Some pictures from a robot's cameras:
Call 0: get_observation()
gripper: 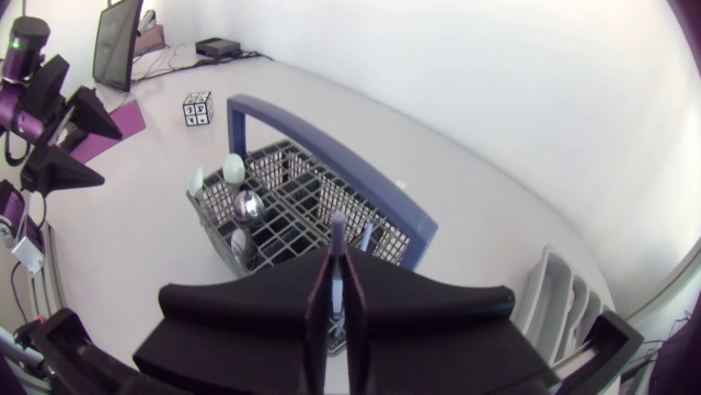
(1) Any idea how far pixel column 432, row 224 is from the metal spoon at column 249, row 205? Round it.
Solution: Roughly 0.15m.
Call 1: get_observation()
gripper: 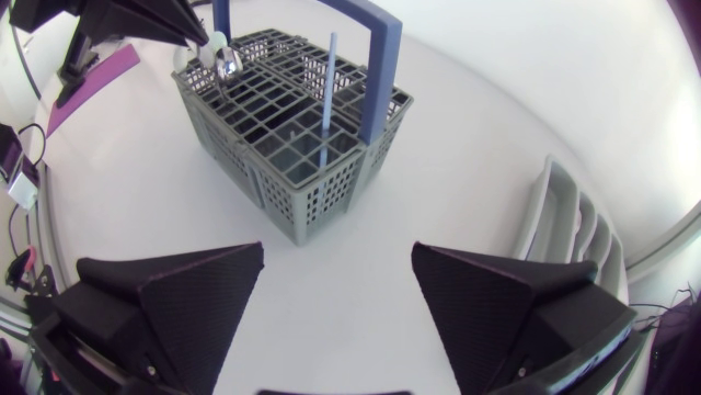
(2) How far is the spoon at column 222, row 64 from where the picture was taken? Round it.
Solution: It's 0.18m away.
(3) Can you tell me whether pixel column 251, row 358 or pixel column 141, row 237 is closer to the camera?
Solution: Going with pixel column 251, row 358.
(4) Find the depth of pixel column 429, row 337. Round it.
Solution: 0.21m or so.
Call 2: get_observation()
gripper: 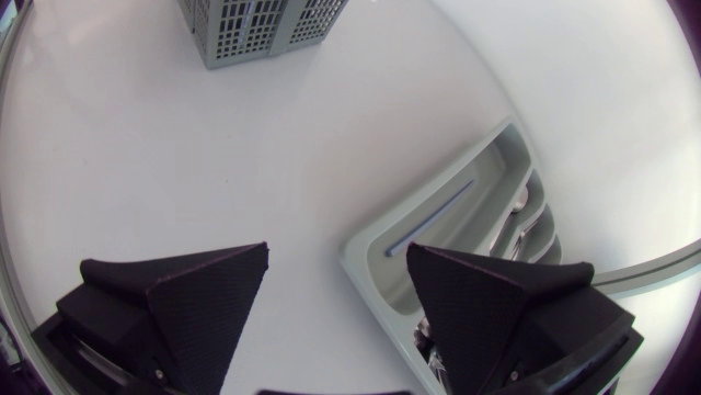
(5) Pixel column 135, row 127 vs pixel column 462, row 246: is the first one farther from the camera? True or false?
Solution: False.
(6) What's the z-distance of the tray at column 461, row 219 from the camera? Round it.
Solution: It's 0.27m away.
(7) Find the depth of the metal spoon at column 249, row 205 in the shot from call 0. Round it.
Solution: It's about 0.21m away.
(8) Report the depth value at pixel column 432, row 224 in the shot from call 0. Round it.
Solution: 0.13m, roughly.
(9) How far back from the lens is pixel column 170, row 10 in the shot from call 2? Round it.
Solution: About 0.19m from the camera.
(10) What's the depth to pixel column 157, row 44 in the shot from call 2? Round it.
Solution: Looks like 0.17m.
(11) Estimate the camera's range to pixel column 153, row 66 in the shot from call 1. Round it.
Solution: Close to 0.42m.
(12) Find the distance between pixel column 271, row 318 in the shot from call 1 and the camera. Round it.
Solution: Approximately 0.21m.
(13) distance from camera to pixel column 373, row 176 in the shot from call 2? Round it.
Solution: It's about 0.24m away.
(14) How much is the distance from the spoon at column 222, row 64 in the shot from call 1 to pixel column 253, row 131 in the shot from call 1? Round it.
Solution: The distance is about 0.08m.
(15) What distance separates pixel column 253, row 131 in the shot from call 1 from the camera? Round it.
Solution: I'd say 0.17m.
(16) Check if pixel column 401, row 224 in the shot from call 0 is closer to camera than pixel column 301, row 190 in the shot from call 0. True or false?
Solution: True.
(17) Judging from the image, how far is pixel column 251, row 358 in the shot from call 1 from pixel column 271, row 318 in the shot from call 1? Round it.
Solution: Straight line: 0.05m.
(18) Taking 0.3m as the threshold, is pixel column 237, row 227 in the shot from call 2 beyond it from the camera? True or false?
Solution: False.
